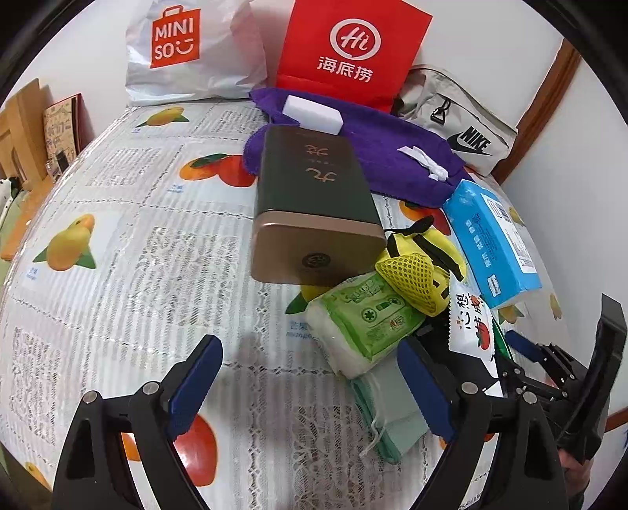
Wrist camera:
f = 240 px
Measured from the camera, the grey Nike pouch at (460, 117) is 0.350 m away.
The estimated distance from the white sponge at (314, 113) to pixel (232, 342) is 0.291 m.
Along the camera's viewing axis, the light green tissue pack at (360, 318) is 0.142 m out.
